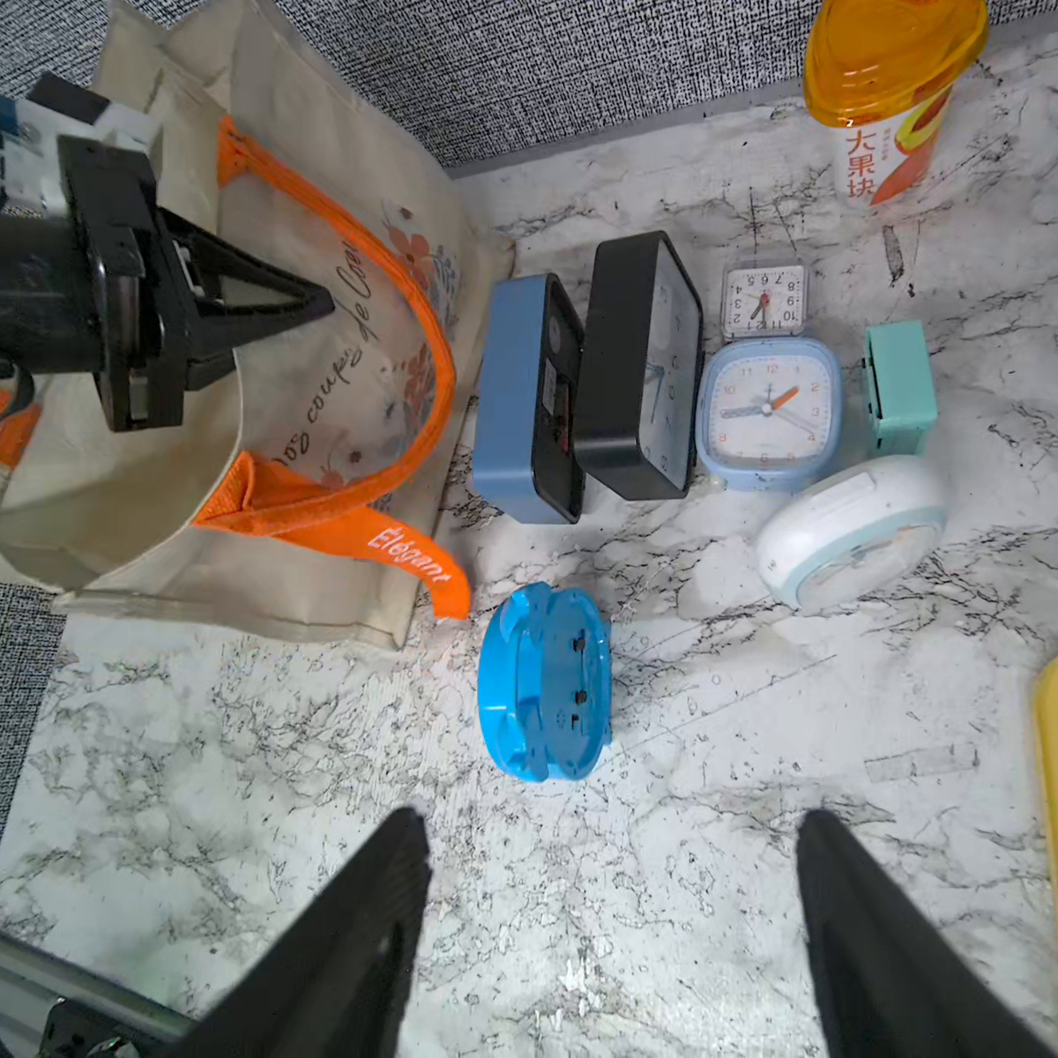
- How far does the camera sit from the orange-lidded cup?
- approx. 37.0 cm
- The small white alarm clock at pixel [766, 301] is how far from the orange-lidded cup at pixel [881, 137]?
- approx. 11.0 cm
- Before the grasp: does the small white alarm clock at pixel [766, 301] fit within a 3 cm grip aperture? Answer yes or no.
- no
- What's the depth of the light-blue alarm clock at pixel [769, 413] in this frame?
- approx. 39.1 cm
